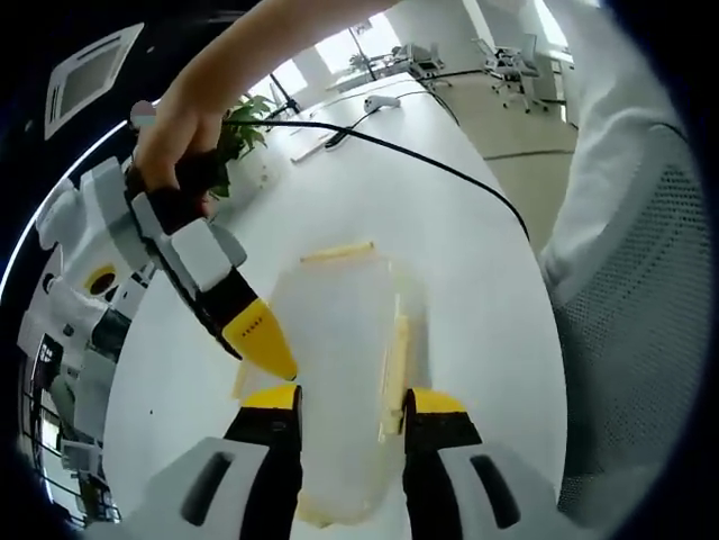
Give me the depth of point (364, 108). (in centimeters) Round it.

Approximately 64 cm.

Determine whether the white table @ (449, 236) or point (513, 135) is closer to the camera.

the white table @ (449, 236)

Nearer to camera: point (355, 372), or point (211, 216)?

Point (355, 372) is closer to the camera.

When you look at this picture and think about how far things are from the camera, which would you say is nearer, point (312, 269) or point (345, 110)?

Point (312, 269), it seems.

